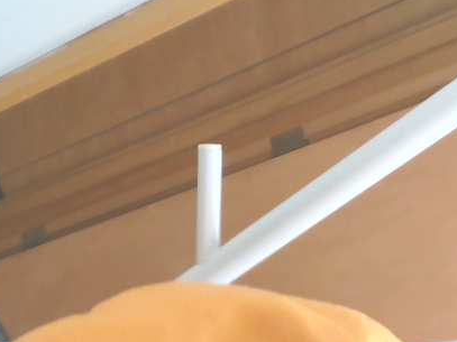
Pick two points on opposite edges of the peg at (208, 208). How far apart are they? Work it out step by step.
True size: about 5.9 cm
Edge pixels: (208, 260), (210, 144)
Size in the image = sqrt((210 - 208)^2 + (260 - 144)^2) = 116 px
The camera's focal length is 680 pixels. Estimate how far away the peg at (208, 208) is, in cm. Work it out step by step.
Distance = focal length * true size / size in the image = 680 * 5.9 / 116 = 34.6 cm
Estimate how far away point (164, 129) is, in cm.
158.7
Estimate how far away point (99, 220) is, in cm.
163.3
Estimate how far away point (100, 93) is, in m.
1.63
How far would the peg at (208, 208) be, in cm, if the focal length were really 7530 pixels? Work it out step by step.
Distance = focal length * true size / size in the image = 7530 * 5.9 / 116 = 383.0 cm
